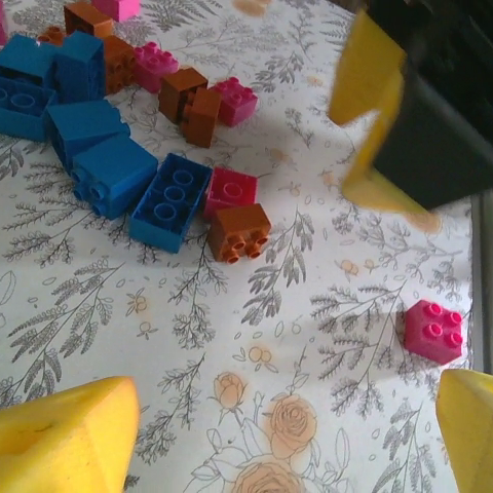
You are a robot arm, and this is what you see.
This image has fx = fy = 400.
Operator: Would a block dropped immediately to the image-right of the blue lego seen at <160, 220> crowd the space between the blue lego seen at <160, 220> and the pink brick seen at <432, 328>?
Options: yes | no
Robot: yes
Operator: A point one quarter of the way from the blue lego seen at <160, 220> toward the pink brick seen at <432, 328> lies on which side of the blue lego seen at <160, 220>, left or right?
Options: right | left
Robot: right
